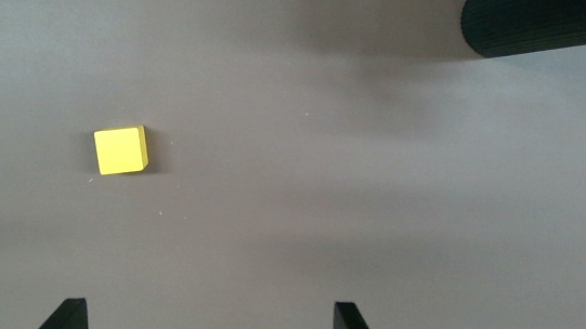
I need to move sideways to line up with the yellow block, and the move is 12 cm left.
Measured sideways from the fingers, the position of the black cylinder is 29 cm right.
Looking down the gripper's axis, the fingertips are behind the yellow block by 31 cm.
